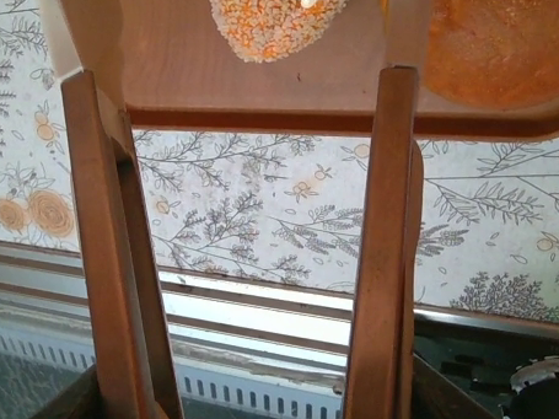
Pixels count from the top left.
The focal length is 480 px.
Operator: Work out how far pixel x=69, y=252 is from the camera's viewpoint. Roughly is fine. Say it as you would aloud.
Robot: Fourteen inches.
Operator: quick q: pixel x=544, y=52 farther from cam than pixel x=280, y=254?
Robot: Nope.
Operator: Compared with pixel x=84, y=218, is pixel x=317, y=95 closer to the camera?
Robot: Nope.
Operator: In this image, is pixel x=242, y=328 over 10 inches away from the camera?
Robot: Yep.
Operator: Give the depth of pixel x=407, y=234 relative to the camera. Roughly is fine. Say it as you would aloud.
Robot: Three inches.
